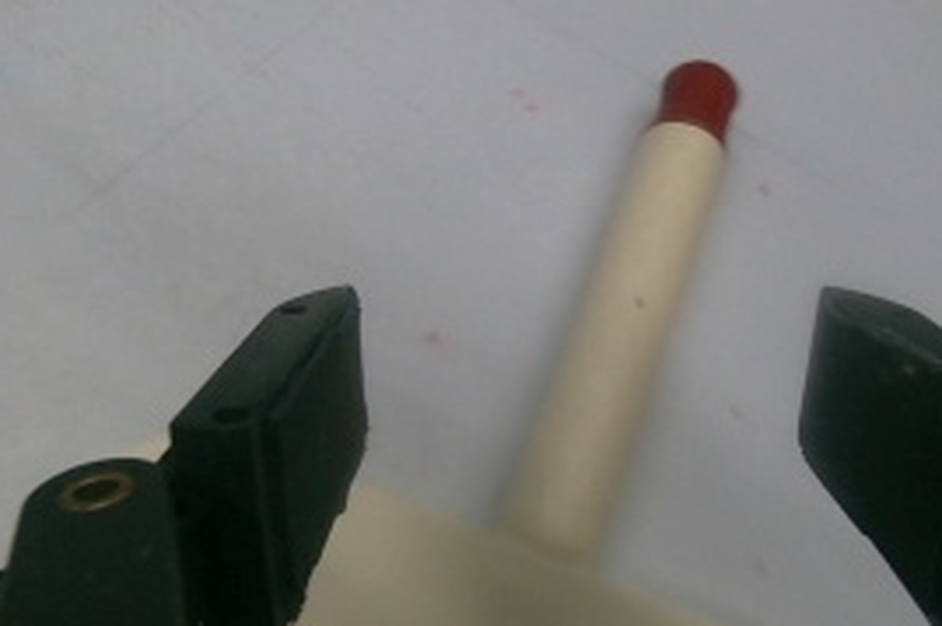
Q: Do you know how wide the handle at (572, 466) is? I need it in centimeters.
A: 2.1 cm
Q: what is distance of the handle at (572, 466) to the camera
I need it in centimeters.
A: 16.2 cm
